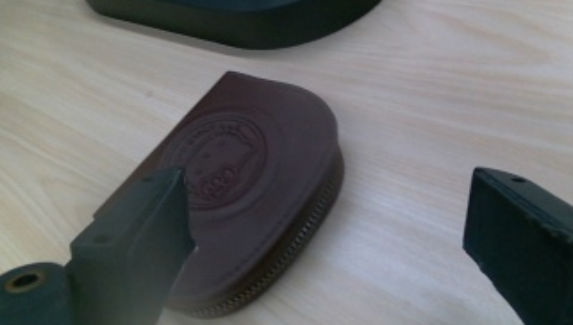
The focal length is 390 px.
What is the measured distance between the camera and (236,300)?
0.479 feet

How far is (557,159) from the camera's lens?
153 millimetres

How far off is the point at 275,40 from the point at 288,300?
148 millimetres

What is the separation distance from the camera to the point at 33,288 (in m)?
0.061

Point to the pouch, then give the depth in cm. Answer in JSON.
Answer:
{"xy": [254, 172], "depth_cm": 16.1}

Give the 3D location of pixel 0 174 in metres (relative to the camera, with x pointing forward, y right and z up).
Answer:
(0.252, -0.185, -0.008)

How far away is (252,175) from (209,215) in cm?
2.3

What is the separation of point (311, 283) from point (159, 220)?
92 mm

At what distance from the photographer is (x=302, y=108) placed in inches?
6.77

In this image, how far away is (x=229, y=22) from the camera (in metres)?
0.230

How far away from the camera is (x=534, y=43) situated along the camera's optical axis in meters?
0.185

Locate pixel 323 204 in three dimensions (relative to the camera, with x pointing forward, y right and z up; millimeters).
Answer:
(160, 15, -17)

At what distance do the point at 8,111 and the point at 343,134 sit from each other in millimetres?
255

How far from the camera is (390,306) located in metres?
0.144

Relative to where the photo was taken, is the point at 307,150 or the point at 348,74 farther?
the point at 348,74

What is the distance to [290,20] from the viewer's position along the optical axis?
0.715 ft

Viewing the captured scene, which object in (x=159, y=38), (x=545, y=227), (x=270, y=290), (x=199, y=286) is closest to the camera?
(x=545, y=227)
